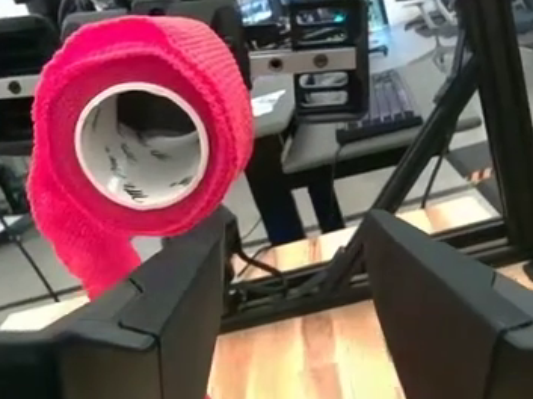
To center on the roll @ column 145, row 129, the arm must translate left.
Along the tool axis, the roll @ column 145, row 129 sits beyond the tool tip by 25 millimeters.
